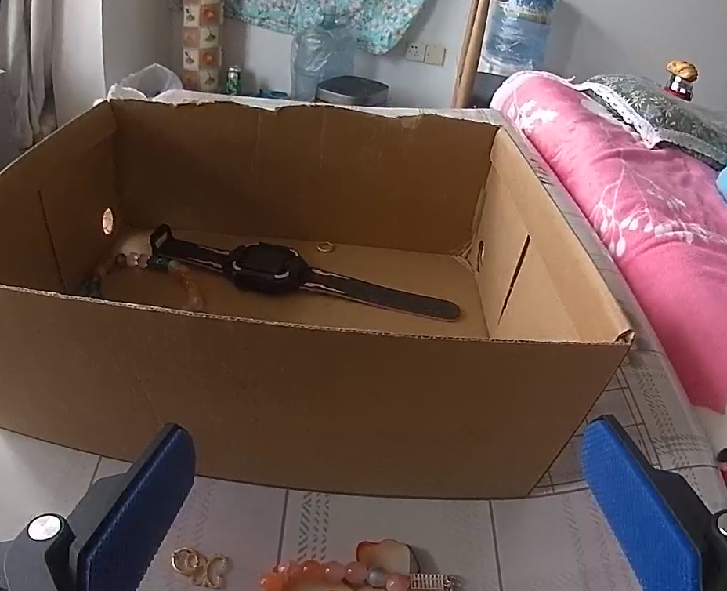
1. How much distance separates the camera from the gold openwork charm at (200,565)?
Roughly 17.6 cm
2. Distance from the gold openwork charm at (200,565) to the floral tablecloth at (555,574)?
Roughly 15.8 cm
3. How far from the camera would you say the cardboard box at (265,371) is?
Roughly 15.3 cm
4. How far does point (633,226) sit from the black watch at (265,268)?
Roughly 34.6 cm
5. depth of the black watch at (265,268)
Roughly 31.5 cm
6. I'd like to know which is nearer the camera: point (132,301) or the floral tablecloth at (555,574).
The floral tablecloth at (555,574)
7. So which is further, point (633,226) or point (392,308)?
Point (633,226)
